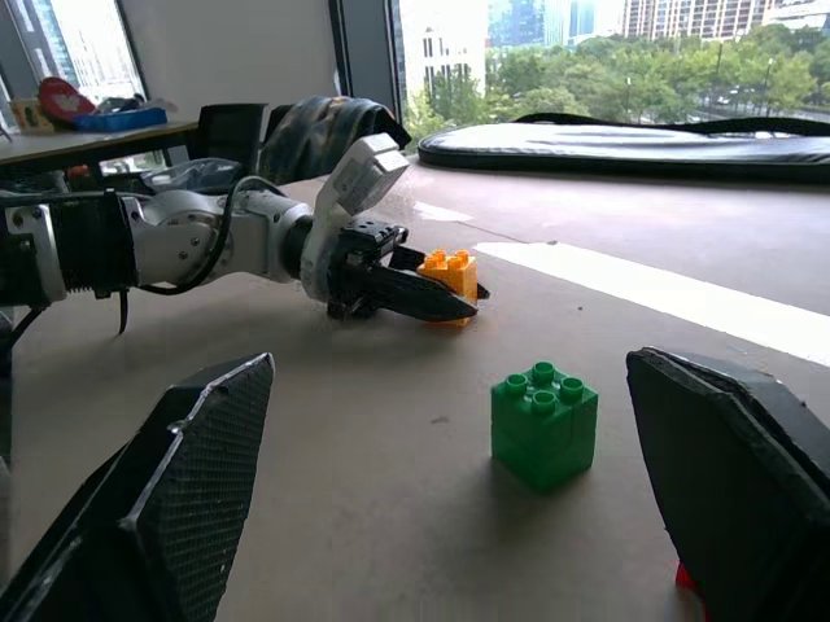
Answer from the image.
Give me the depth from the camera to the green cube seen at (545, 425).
193 mm
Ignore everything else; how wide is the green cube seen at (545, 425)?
43 mm
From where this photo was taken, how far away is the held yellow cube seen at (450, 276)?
331 mm
